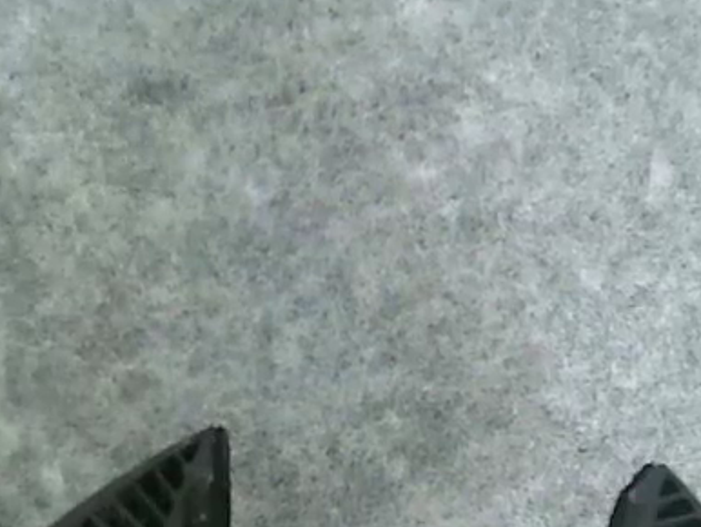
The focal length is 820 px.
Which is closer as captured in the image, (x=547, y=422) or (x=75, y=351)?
(x=75, y=351)

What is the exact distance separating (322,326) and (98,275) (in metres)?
0.040

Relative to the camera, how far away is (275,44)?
0.152 metres

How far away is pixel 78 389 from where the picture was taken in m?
0.129

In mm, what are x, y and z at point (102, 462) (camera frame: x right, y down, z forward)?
(-40, 32, 128)

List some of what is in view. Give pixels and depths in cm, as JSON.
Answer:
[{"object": "grey mat", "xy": [229, 162], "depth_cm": 14.5}]

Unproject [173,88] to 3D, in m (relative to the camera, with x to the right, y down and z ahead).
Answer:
(-0.031, -0.031, 0.144)

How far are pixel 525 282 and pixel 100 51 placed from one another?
0.089 meters

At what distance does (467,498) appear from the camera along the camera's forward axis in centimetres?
15.1

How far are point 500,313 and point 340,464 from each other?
0.043 meters

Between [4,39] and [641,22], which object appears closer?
[4,39]

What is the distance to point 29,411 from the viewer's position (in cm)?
12.5

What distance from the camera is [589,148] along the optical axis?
0.174 m

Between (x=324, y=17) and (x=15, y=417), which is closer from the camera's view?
(x=15, y=417)

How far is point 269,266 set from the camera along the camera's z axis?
14.5 cm

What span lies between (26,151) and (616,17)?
12.3 cm

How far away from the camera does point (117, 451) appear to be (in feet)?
0.425

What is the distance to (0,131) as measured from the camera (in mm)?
132
